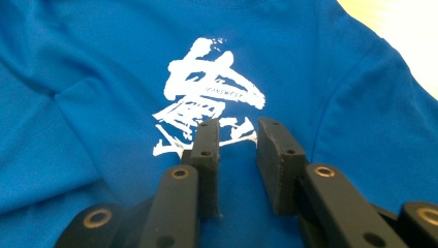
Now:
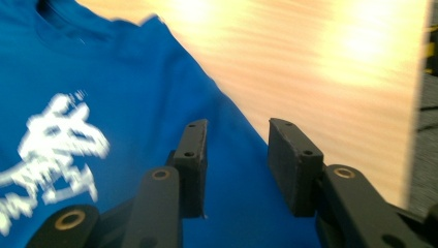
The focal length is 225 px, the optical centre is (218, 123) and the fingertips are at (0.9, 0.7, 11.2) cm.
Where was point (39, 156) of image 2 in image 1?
[189, 102]
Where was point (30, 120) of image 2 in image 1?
[172, 64]
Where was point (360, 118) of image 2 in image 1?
out of view
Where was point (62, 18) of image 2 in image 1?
out of view
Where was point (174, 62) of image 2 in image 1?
[327, 18]
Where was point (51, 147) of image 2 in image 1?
[200, 94]
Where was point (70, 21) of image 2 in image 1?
out of view
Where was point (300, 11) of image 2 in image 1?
out of view
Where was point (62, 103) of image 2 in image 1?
[206, 48]
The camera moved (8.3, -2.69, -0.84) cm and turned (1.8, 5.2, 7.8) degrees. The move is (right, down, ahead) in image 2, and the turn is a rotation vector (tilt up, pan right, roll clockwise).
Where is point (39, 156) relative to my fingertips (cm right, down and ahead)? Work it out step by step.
Match in image 1: (189, 102)
Lens distortion: small
Without the rotation = (189, 102) rotated by (-1.8, -5.2, -7.8) degrees = (166, 114)
Parallax in x = 166 - 39 = 127 px
Pixels from centre = 166 - 218 = -52 px
Depth = (focal length * move right - pixels from centre * move ahead) / parallax = (225 * 8.3 - (-52) * (-0.84)) / 127 = (1867.5 - 43.68) / 127 = 1823.82 / 127 = 14.4 cm
Right of the camera = (x - centre x) * depth / focal length = (39 - 218) * 14.4 / 225 = -11.5 cm
Down from the camera = (y - centre y) * depth / focal length = (156 - 123) * 14.4 / 225 = 2.1 cm
Offset = (right, down, depth) - fingertips = (-11.5, 2.1, 14.4) - (0.9, 0.7, 11.2) = (-12.4, 1.4, 3.2) cm
Would closing now pinch that exact spot? no
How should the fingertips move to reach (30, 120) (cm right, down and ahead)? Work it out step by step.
Match in image 1: (172, 64)
Lens distortion: small
Without the rotation = (172, 64) rotated by (-1.8, -5.2, -7.8) degrees = (143, 78)
Parallax in x = 143 - 30 = 113 px
Pixels from centre = 143 - 218 = -75 px
Depth = (focal length * move right - pixels from centre * move ahead) / parallax = (225 * 8.3 - (-75) * (-0.84)) / 113 = (1867.5 - 63) / 113 = 1804.5 / 113 = 16.0 cm
Right of the camera = (x - centre x) * depth / focal length = (30 - 218) * 16.0 / 225 = -13.4 cm
Down from the camera = (y - centre y) * depth / focal length = (120 - 123) * 16.0 / 225 = -0.2 cm
Offset = (right, down, depth) - fingertips = (-13.4, -0.2, 16.0) - (0.9, 0.7, 11.2) = (-14.3, -0.9, 4.8) cm
Would closing now pinch that exact spot? no
